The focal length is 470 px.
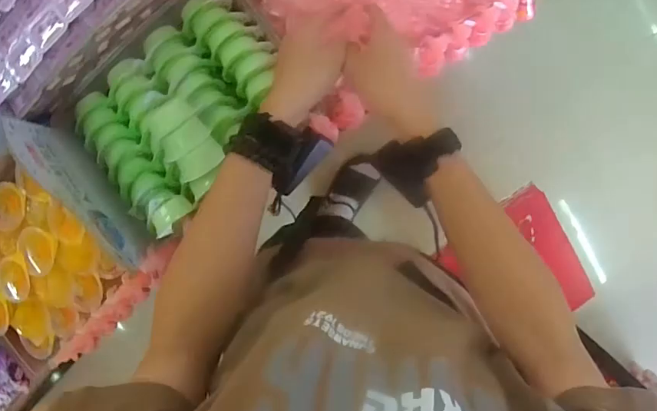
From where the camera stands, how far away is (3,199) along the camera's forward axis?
571 mm

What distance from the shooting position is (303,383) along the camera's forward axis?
0.815ft

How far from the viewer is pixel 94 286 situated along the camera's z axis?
24.43 inches

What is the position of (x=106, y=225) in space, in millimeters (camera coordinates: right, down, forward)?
(-277, 14, 541)

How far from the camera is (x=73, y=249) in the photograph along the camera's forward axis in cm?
59.1

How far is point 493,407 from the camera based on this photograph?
0.899 feet

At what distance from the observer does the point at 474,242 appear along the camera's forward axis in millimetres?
372

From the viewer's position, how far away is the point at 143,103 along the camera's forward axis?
1.945 ft

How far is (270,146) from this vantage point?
0.41 m

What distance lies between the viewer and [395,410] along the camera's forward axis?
0.24 meters
